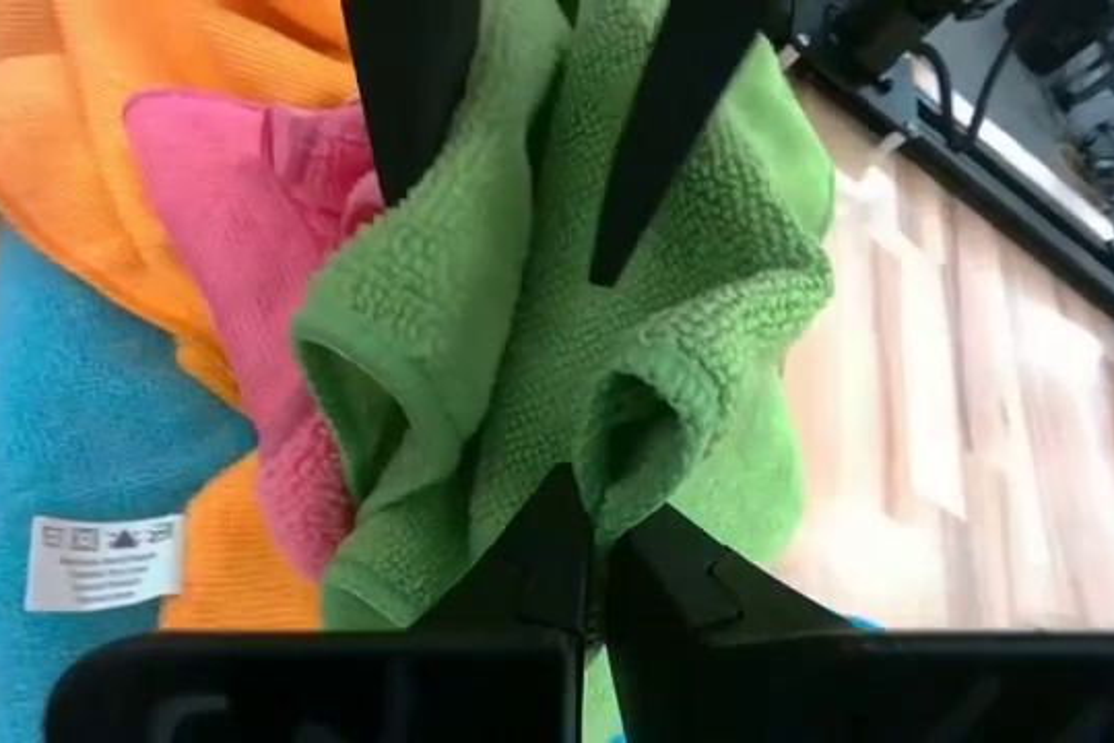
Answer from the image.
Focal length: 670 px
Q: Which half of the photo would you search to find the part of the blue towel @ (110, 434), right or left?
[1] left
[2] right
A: [1]
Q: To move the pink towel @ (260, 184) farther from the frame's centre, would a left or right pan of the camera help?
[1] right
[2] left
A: [1]
